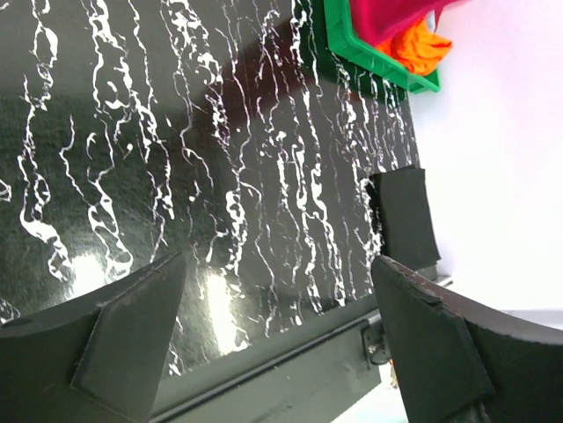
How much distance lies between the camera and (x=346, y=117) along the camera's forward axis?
2.164 feet

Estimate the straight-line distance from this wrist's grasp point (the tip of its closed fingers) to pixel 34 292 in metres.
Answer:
0.272

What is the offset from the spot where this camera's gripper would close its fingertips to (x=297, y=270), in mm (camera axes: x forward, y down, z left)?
(372, 65, -25)

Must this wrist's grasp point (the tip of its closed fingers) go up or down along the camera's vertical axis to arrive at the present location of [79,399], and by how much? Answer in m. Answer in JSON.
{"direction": "down", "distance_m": 0.019}

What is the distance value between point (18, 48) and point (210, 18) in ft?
0.801

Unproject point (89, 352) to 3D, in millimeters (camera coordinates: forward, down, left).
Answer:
(73, 30, 42)

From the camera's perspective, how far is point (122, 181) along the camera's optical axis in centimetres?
36.7

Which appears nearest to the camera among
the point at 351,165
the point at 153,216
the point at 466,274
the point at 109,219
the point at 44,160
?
the point at 44,160

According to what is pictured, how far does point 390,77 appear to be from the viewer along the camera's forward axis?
0.775 metres

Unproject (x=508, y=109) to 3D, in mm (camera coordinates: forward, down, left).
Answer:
(754, -233, -503)

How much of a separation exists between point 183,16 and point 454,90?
67.3 centimetres

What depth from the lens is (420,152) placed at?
85.4cm

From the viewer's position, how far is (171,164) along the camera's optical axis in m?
0.407

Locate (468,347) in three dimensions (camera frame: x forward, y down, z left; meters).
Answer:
(0.072, 0.028, -0.039)

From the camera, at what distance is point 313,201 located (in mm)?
566

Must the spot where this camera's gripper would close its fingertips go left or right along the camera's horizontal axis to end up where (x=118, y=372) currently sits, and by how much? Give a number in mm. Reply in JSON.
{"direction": "left", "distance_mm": 40}

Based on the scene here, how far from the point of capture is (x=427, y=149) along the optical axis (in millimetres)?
882

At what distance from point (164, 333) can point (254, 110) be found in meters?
0.433

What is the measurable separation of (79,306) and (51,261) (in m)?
0.283

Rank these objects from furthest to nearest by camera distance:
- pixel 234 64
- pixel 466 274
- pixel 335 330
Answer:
1. pixel 466 274
2. pixel 335 330
3. pixel 234 64

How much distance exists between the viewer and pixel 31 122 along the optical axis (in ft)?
1.042

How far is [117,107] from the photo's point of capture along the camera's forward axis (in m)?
0.373

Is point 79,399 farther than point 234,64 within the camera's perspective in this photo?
No

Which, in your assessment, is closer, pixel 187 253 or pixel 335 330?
pixel 187 253

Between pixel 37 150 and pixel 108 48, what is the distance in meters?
0.141

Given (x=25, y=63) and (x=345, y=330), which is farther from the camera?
(x=345, y=330)

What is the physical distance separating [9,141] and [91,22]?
0.159 m
